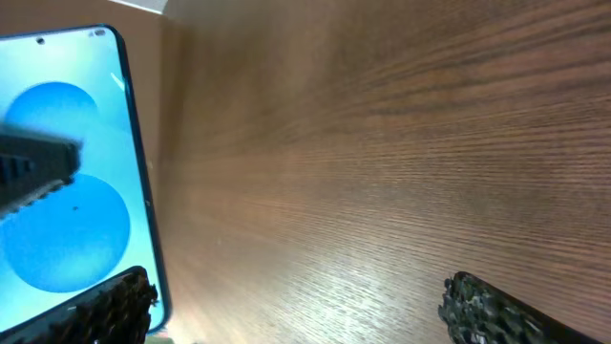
- Looking at this photo, what's the depth of the surface at (381, 267)?
- Approximately 20.1 centimeters
- The surface at (222, 197) — depth?
- Approximately 43.3 centimeters
- I'd like to know which is nearer the camera: the surface at (283, 189) or the surface at (141, 66).
- The surface at (283, 189)
- How far away from the viewer does the surface at (299, 125) sit?
- Approximately 28.2 centimeters
- what is distance of the surface at (309, 141) to the camera
- Approximately 26.7 centimeters
